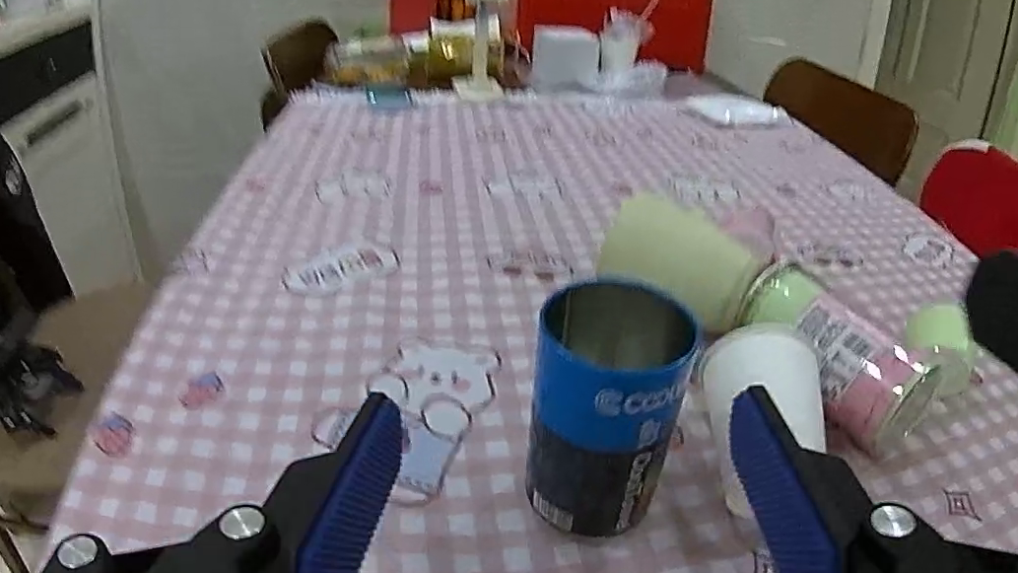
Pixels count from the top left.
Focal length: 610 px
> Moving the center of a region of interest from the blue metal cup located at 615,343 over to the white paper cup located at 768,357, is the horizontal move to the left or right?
right
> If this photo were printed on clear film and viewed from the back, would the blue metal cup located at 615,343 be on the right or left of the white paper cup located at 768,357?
right
